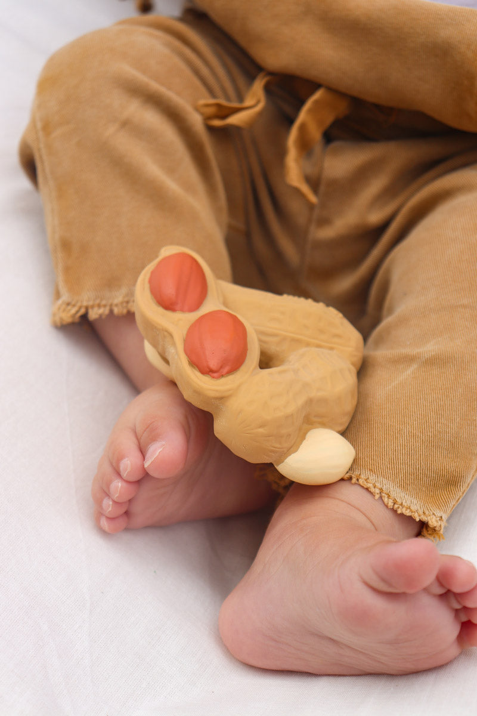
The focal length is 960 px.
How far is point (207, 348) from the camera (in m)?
0.323
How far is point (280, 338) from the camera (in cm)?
35.6
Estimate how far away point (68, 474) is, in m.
0.383
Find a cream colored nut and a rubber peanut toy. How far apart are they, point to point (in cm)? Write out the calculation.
Cream colored nut: at (319, 458), depth ≈ 33.6 cm
Rubber peanut toy: at (255, 364), depth ≈ 33.3 cm
Difference across the image ≈ 4.0 cm
Depth difference = 33.6 - 33.3 = 0.3 cm
Total distance = √(difference across the image² + depth difference²) = √(4.0² + 0.3²) = 4.0 cm
